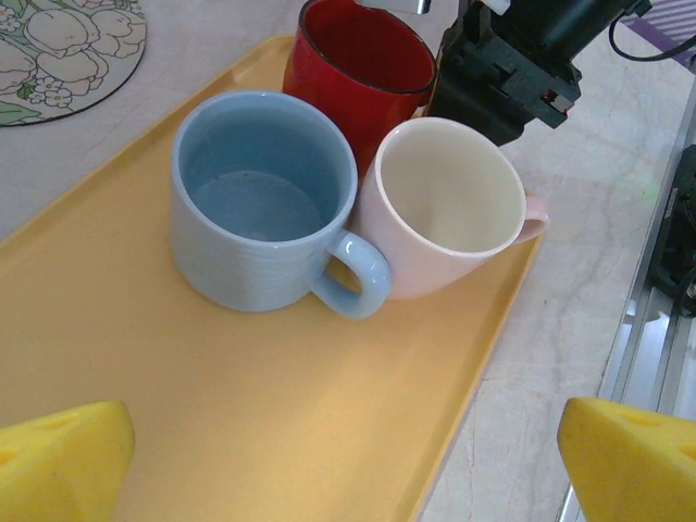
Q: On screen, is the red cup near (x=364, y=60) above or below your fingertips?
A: above
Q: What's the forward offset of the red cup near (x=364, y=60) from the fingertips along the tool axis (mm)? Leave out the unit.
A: 238
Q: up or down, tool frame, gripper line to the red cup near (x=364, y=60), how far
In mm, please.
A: up 69
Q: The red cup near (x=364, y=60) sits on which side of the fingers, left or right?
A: right
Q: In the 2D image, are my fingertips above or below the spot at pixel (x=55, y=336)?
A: below
